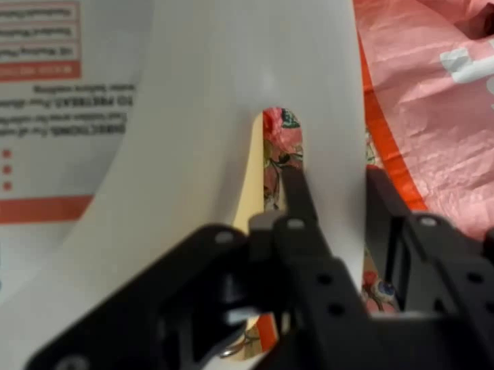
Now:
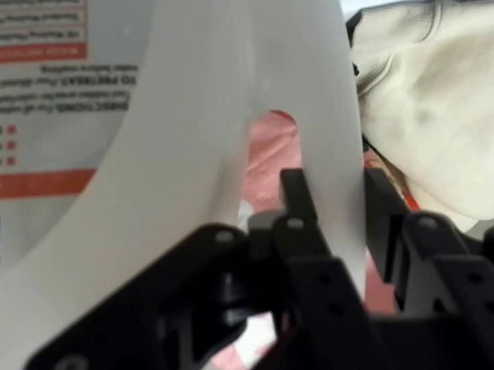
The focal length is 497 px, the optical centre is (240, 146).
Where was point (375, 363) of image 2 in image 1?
on the gripper
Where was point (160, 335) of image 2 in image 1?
on the gripper
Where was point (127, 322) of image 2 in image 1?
on the gripper
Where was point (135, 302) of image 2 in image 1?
on the gripper
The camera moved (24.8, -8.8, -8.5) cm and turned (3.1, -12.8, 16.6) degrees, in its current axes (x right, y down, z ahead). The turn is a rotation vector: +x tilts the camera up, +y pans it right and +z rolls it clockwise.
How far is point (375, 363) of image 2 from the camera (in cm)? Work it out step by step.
Match in image 1: it moves with the camera, so can't triangulate
Estimated depth ≈ 7.4 cm
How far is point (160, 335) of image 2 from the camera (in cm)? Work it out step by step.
Match in image 1: it moves with the camera, so can't triangulate
Estimated depth ≈ 9.1 cm
